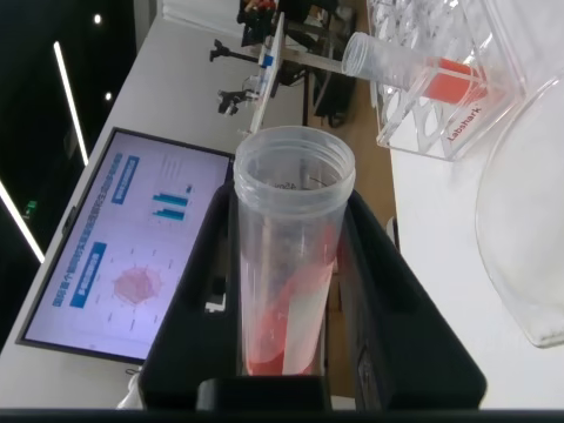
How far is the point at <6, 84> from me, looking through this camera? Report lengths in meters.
4.26
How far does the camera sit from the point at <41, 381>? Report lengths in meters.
2.48
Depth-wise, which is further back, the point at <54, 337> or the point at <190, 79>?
point at <190, 79>
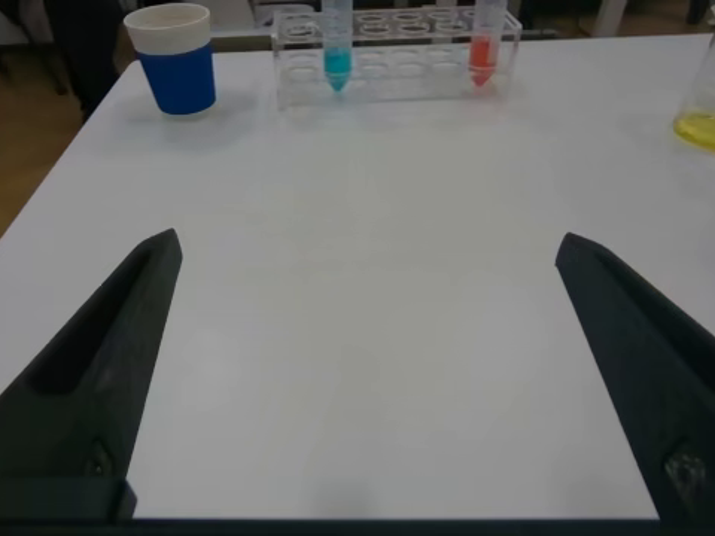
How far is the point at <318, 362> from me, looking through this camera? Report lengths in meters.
0.27
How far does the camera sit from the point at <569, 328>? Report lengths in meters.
0.29
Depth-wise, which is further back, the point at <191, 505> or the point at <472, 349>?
point at <472, 349>
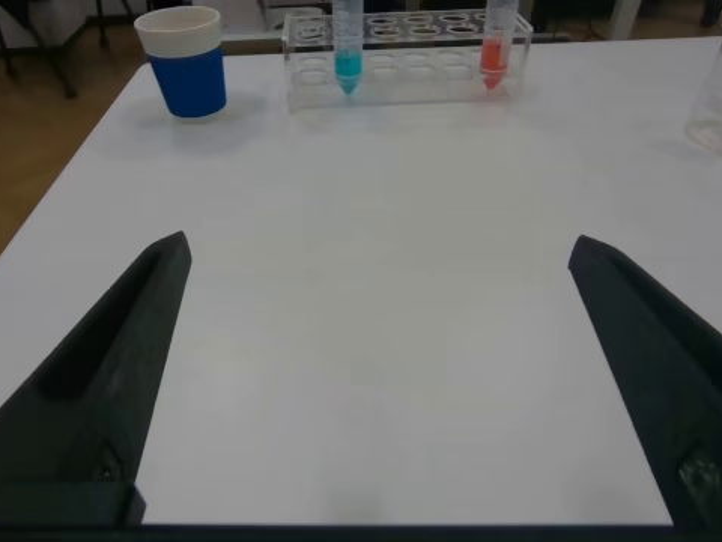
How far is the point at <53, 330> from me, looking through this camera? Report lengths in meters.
0.29
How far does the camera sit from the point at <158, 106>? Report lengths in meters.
0.51
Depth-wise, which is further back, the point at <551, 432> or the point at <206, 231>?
point at <206, 231>
